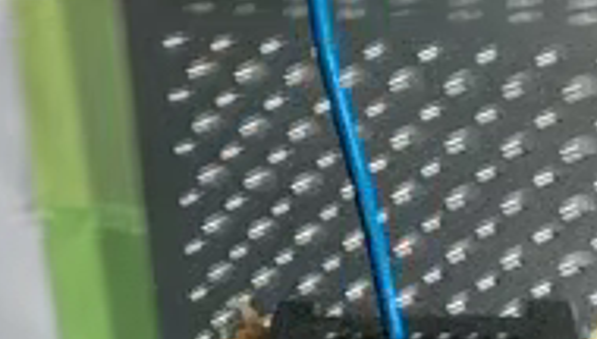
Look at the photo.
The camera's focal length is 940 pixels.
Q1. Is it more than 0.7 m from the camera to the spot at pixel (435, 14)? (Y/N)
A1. N

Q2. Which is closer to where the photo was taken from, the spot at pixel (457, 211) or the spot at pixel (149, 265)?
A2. spot at pixel (457, 211)

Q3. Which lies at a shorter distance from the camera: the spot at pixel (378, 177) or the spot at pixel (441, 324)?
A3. spot at pixel (441, 324)

